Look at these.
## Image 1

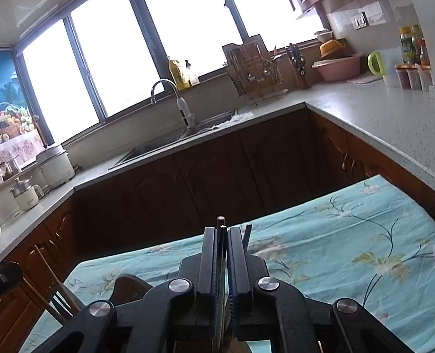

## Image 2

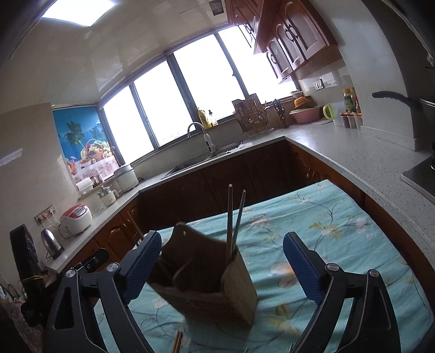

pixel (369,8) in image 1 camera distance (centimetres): 98
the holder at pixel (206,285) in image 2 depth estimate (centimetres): 22
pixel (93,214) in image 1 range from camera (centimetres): 148
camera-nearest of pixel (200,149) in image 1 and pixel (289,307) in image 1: pixel (289,307) in image 1
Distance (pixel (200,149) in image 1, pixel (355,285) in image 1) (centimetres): 108
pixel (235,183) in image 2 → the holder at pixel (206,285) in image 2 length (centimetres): 119
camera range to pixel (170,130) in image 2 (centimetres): 200
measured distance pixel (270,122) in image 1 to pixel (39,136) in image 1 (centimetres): 206
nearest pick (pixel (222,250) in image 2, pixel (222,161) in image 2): pixel (222,250) in image 2
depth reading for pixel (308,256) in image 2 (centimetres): 8
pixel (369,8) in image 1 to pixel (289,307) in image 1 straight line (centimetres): 153
